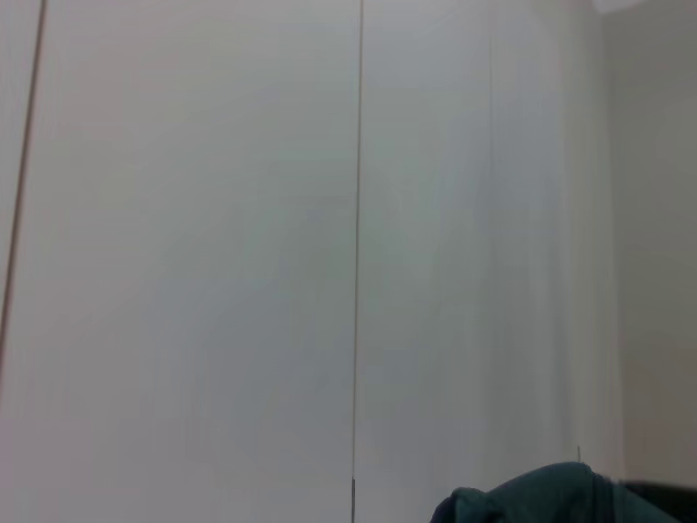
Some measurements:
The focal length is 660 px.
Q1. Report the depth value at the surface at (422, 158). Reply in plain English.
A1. The picture puts the surface at (422, 158) at a depth of 861 millimetres.

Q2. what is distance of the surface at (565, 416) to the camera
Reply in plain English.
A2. From the viewpoint of this photo, the surface at (565, 416) is 1218 millimetres away.

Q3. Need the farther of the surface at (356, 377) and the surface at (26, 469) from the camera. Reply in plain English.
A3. Seen from the camera, of the surface at (356, 377) and the surface at (26, 469) the further one is the surface at (356, 377).

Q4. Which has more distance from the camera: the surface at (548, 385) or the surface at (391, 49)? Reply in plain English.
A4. Of the surface at (391, 49) and the surface at (548, 385), the more distant from the viewpoint is the surface at (548, 385).

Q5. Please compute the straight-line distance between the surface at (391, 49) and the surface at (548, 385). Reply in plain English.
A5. The Euclidean distance from the surface at (391, 49) to the surface at (548, 385) measures 652 millimetres.

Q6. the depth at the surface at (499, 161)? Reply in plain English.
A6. The depth of the surface at (499, 161) is 1066 millimetres.

